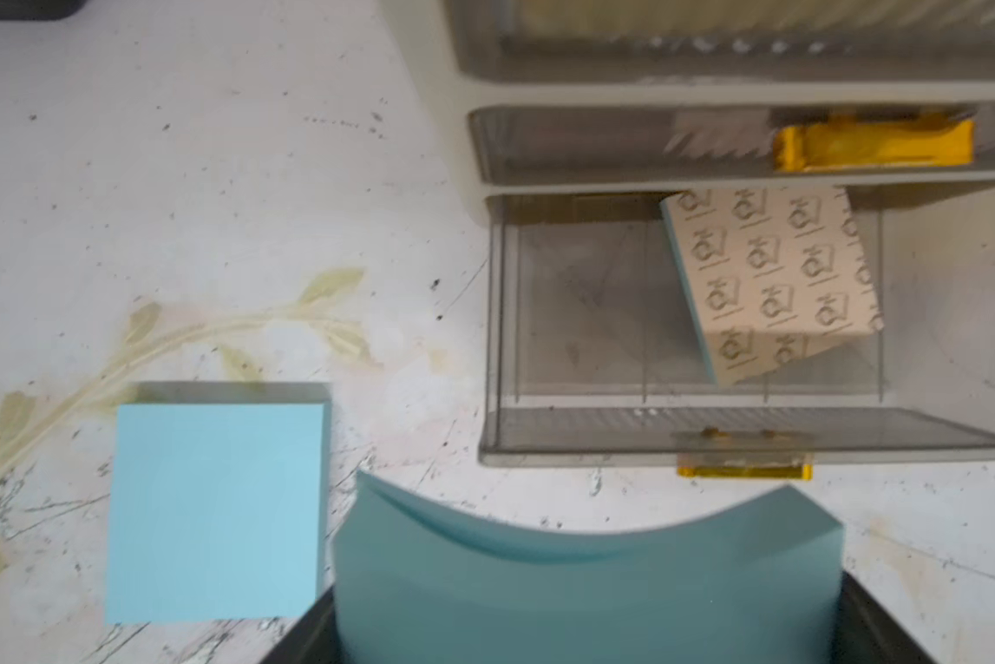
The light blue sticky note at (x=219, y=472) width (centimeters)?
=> 8.0
